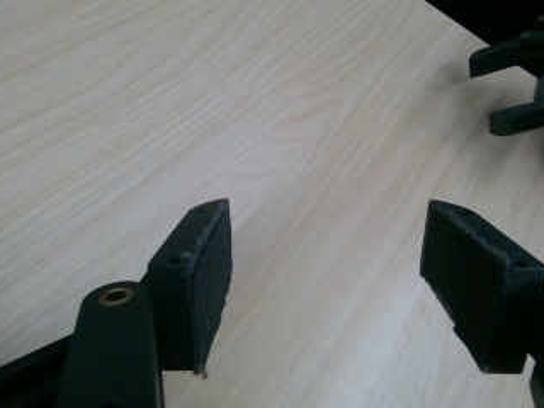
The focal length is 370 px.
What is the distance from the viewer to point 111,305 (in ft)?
0.218

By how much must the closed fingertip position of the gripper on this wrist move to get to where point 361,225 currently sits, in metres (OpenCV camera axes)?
(0.045, 0.007, 0.140)

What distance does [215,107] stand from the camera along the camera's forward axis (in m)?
0.273

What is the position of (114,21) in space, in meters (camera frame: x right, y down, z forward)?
(-0.120, -0.141, 0.291)

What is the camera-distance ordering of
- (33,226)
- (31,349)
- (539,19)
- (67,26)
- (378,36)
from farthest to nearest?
(378,36), (539,19), (67,26), (33,226), (31,349)

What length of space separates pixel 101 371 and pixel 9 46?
11.34 inches

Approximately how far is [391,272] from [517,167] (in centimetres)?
17.6

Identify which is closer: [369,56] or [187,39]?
[187,39]

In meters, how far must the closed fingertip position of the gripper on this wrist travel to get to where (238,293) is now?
0.117

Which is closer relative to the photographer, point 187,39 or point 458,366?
point 458,366

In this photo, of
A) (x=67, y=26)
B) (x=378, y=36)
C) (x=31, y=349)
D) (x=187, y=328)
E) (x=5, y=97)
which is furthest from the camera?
(x=378, y=36)

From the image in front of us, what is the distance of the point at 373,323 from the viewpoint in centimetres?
22.2

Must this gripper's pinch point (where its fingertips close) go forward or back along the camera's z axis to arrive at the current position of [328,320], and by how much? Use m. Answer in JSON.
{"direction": "forward", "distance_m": 0.105}

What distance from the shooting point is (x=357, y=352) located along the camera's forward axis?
0.695 feet

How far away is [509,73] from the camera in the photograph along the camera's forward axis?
1.235 feet

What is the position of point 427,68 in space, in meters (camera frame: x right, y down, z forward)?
(0.153, -0.133, 0.352)

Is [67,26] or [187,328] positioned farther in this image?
[67,26]

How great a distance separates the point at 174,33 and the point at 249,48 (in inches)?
2.37

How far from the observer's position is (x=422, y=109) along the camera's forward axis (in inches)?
12.66

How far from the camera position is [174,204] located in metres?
0.231

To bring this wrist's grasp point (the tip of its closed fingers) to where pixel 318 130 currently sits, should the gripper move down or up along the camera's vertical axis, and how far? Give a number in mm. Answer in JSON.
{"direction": "up", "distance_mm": 65}

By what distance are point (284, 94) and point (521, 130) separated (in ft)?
0.611

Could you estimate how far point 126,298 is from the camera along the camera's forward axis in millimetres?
68

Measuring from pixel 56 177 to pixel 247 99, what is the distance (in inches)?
5.46

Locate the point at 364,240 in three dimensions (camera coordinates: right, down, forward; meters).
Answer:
(0.063, 0.025, 0.247)

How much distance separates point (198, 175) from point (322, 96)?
0.128m

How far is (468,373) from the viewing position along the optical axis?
0.219 meters
